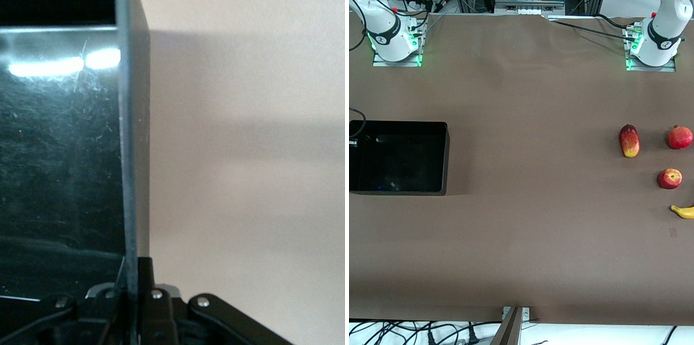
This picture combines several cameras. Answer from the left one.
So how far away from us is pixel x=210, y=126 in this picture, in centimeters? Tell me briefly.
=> Somewhere near 21.7 centimeters.
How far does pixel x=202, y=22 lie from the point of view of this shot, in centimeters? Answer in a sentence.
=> Its depth is about 19.3 centimeters.
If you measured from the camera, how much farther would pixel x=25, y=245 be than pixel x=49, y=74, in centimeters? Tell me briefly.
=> About 4.3 centimeters further away.
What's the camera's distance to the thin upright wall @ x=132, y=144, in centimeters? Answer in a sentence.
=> The camera is 10.3 centimeters from the thin upright wall @ x=132, y=144.
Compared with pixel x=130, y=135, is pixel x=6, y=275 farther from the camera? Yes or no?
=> Yes
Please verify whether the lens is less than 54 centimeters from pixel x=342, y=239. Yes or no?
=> Yes
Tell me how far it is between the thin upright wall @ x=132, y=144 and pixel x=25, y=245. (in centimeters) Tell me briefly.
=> ~19.6 centimeters
